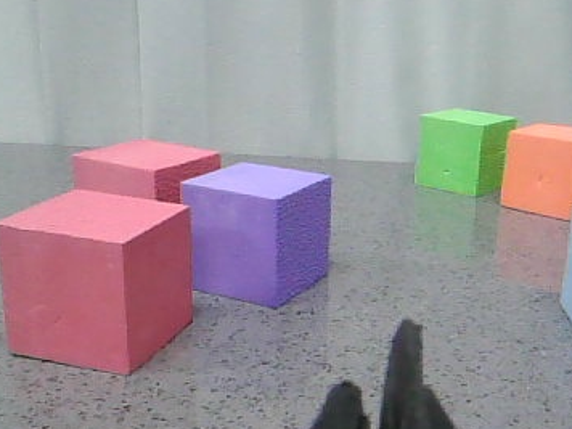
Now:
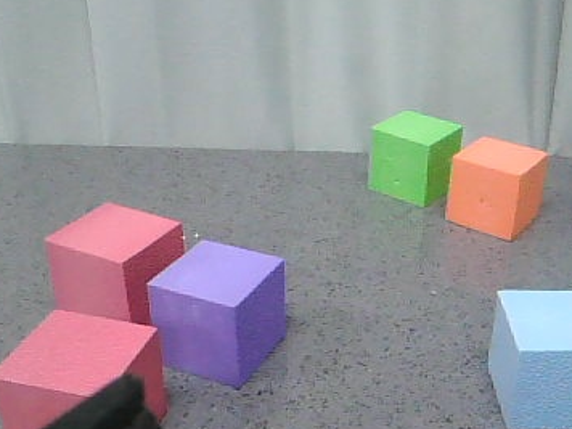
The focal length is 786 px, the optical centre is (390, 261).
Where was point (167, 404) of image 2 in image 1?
[194, 315]
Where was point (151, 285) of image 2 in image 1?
[184, 184]
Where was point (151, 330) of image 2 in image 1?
[182, 206]
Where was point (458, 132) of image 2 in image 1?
[513, 121]
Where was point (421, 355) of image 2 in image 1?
[483, 294]
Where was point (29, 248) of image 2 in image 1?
hidden
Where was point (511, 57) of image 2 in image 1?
[565, 62]
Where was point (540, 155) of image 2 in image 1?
out of view
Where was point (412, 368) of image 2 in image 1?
[472, 302]
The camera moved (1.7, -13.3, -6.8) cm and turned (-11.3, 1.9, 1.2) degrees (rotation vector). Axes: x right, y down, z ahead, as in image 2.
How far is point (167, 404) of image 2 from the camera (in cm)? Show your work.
Same point in image 1: (194, 315)
Lens distortion: small
Corrected for the turn = (194, 315) rotated by (11.3, -1.9, -1.2) degrees = (164, 164)
Shift in y = 164 − 404 = -240 px
Pixels from centre = 164 − 261 = -97 px
Depth = (focal length × move down − pixels from centre × move ahead) / shift = (786 × (-13.3) − (-97) × (-6.8)) / (-240) = (-10453.8 − 659.6) / (-240) = -11113.4 / (-240) = 46.3 cm
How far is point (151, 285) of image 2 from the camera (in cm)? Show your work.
Same point in image 1: (184, 184)
Lens distortion: small
Corrected for the turn = (184, 184) rotated by (11.3, -1.9, -1.2) degrees = (144, 26)
Shift in y = 26 − 285 = -259 px
Pixels from centre = 26 − 261 = -235 px
Depth = (focal length × move down − pixels from centre × move ahead) / shift = (786 × (-13.3) − (-235) × (-6.8)) / (-259) = (-10453.8 − 1598) / (-259) = -12051.8 / (-259) = 46.5 cm
